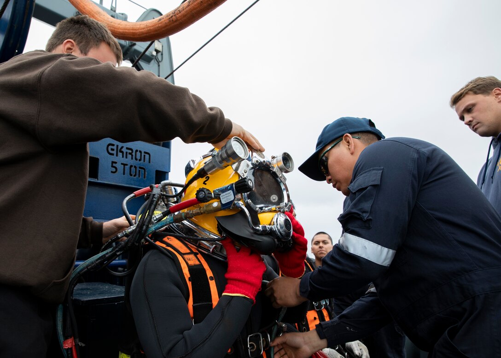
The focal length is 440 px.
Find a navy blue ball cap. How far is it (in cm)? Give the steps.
Pixel: (332, 136)
Opposite edges: (300, 171), (368, 119)
Apparent size = sqrt((368 - 300)**2 + (171 - 119)**2) = 86 px
Physical size ~ 28.8 cm
Distance from the camera = focal length * physical size / apparent size = 440 * 28.8 / 86 = 147.3 cm
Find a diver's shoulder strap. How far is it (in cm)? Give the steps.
Pixel: (194, 277)
Opposite edges: (175, 238), (208, 312)
Apparent size = sqrt((208 - 175)**2 + (312 - 238)**2) = 81 px
Physical size ~ 21.0 cm
Distance from the camera = focal length * physical size / apparent size = 440 * 21.0 / 81 = 114.1 cm
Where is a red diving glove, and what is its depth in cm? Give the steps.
Pixel: (243, 271)
Opposite edges: (230, 238), (253, 302)
Apparent size = sqrt((253 - 230)**2 + (302 - 238)**2) = 68 px
Physical size ~ 17.6 cm
Distance from the camera = focal length * physical size / apparent size = 440 * 17.6 / 68 = 113.9 cm
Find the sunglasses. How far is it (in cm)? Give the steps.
Pixel: (325, 159)
Opposite edges: (319, 168), (355, 135)
Apparent size = sqrt((355 - 319)**2 + (168 - 135)**2) = 49 px
Physical size ~ 16.7 cm
Distance from the camera = focal length * physical size / apparent size = 440 * 16.7 / 49 = 150.0 cm
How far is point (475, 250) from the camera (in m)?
1.077
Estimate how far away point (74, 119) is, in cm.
98.0
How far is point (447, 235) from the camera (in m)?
1.105
